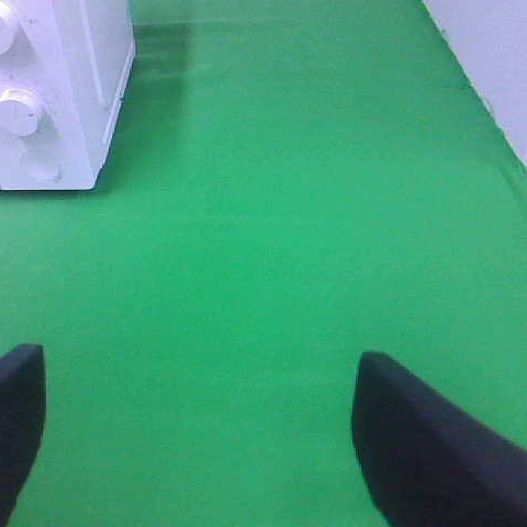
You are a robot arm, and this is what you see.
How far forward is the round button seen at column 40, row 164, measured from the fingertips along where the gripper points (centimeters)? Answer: 41.2 centimeters
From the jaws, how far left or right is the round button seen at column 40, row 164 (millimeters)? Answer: Left: 146 millimeters
